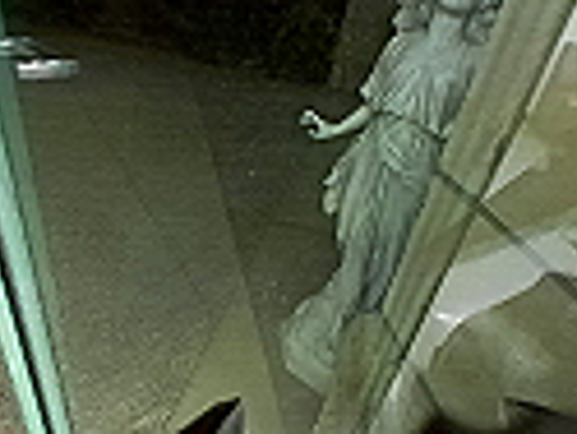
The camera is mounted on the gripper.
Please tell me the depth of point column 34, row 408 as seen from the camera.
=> 1176 millimeters
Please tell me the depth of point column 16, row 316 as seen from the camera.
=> 937 millimeters
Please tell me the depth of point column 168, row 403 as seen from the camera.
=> 1198 millimeters
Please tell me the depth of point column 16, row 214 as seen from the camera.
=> 765 millimeters
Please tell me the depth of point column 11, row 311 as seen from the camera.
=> 920 millimeters
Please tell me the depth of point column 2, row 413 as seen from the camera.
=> 1454 millimeters
